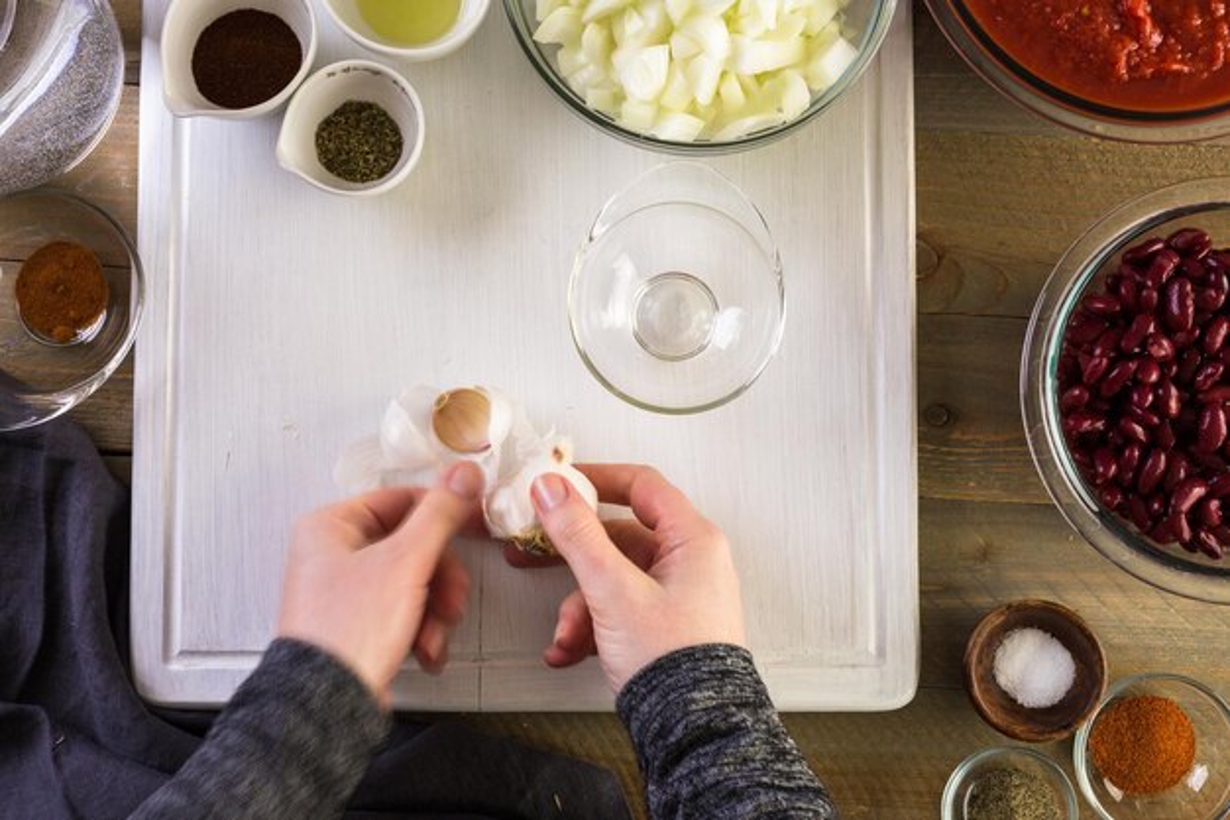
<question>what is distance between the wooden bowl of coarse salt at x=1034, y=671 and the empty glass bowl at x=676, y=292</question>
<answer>Approximately 25 centimetres.</answer>
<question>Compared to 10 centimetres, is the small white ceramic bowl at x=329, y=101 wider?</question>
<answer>no</answer>
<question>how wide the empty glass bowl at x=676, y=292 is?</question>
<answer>Maybe 10 centimetres.</answer>
